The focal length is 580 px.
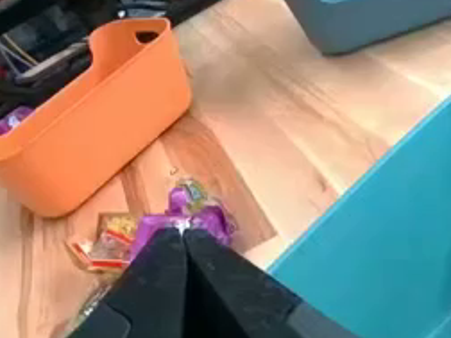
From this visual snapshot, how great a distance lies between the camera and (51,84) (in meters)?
0.74

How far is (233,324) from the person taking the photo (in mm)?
71

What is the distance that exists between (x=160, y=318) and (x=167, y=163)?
1.359ft

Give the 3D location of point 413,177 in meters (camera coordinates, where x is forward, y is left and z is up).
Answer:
(0.251, -0.075, -0.003)

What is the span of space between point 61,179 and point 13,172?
0.134 feet

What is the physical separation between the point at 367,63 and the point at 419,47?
0.04 meters

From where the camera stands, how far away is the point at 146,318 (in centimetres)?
7.0

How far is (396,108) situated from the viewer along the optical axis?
411 mm

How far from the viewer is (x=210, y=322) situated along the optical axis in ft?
0.27

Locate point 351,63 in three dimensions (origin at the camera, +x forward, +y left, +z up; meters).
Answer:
(0.480, -0.097, 0.084)

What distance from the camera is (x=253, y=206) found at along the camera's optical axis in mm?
392

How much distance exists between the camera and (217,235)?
0.37 m

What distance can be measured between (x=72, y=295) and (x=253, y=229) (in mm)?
134

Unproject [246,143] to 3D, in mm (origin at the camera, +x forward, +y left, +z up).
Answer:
(453, -14, 19)

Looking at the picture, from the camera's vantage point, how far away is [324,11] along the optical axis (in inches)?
18.06

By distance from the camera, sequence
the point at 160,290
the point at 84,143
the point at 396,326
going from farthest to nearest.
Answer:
1. the point at 84,143
2. the point at 396,326
3. the point at 160,290

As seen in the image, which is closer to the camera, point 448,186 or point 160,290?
point 160,290

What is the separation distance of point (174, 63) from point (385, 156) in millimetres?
303

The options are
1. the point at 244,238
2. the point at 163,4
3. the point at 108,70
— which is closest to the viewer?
the point at 244,238

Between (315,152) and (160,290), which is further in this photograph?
(315,152)

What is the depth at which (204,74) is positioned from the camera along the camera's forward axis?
0.59 metres

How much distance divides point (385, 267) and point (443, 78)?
20.8cm

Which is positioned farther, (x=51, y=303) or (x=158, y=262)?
(x=51, y=303)
